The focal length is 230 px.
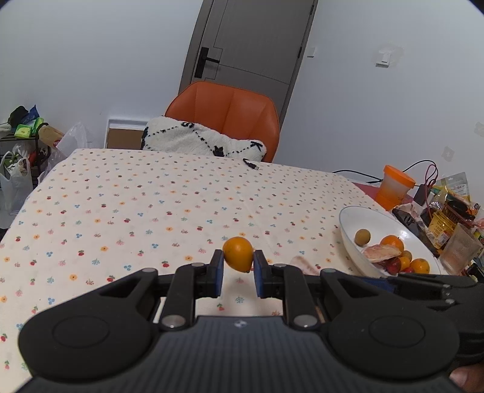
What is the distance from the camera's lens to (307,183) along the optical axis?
50.7 cm

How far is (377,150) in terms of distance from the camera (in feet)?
3.271

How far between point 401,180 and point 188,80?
1472 mm

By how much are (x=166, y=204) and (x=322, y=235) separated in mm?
233

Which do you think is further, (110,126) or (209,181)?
(110,126)

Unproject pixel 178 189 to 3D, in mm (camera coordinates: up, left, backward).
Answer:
(18, 95, -337)

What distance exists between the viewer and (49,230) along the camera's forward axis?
0.604 ft

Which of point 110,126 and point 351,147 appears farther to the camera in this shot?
point 110,126

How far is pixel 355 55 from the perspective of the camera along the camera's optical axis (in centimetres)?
105.4

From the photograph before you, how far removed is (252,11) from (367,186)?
1.526m

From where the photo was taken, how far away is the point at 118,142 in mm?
1368

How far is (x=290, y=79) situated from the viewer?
163.7 centimetres

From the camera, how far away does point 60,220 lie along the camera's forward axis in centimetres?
20.4

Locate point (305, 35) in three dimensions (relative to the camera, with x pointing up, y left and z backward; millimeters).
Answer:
(1387, -550, -1440)

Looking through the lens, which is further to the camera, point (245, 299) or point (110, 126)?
point (110, 126)

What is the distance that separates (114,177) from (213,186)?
166 mm

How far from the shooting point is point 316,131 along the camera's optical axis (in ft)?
4.740

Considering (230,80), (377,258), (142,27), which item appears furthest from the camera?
(230,80)

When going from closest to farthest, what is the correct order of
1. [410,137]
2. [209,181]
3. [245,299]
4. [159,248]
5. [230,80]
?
[245,299], [159,248], [209,181], [410,137], [230,80]

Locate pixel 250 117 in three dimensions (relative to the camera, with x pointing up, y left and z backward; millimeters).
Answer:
(357, -42, -903)

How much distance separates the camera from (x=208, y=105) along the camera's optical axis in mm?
889

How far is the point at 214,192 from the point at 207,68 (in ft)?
4.681

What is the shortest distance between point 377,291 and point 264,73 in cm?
181.7
